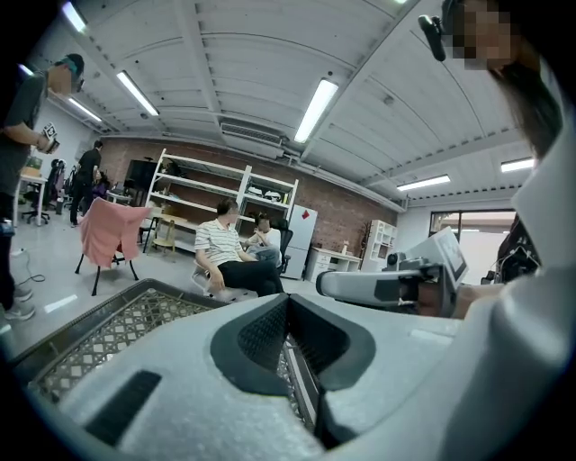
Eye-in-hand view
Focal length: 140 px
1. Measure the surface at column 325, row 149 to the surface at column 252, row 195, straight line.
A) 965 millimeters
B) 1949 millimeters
B
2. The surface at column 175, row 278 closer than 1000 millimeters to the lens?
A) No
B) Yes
A
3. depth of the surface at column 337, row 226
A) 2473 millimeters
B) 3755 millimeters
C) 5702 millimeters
B
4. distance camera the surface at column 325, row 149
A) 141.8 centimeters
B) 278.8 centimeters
B
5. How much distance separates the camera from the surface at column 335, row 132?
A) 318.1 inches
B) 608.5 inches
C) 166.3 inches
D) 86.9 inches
D
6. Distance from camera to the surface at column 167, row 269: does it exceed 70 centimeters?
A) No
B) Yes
B
